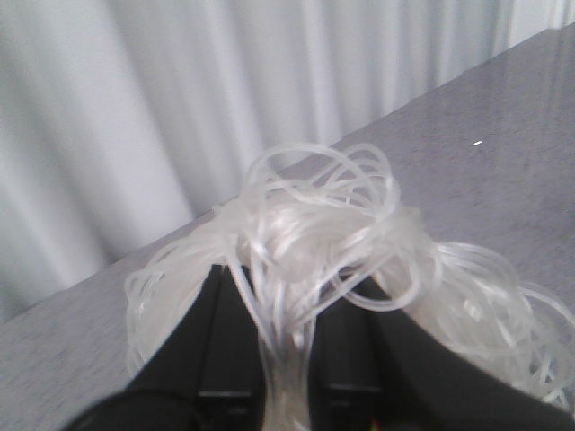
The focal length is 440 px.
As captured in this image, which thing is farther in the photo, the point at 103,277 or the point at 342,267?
the point at 103,277

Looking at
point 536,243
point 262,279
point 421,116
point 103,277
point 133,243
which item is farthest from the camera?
point 421,116

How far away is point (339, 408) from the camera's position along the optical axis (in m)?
0.078

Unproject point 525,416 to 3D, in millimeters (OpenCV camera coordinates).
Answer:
(33, 31, 62)

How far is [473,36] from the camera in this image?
2.610ft

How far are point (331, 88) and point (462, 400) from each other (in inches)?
24.13

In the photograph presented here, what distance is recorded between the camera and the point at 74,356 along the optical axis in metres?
0.458

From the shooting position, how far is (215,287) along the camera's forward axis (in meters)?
0.099

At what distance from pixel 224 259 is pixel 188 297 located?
0.037 m

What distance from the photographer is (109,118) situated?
49.7cm

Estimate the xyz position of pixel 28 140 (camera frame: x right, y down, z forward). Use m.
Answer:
(-0.269, -0.057, 0.460)

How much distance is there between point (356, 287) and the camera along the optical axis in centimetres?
10.1

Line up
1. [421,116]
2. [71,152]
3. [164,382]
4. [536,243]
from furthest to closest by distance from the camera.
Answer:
[421,116]
[71,152]
[536,243]
[164,382]

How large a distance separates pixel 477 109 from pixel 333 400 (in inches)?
27.88

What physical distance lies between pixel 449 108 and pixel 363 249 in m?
0.671

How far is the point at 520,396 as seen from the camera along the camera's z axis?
0.225 ft

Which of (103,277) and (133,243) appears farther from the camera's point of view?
(133,243)

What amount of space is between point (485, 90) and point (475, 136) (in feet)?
0.498

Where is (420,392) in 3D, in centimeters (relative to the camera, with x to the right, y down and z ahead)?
(2.0, 2.9, 6.6)

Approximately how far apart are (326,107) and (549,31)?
550 mm

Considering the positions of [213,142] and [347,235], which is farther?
[213,142]

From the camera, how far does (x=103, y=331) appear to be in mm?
478

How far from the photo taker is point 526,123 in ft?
2.099
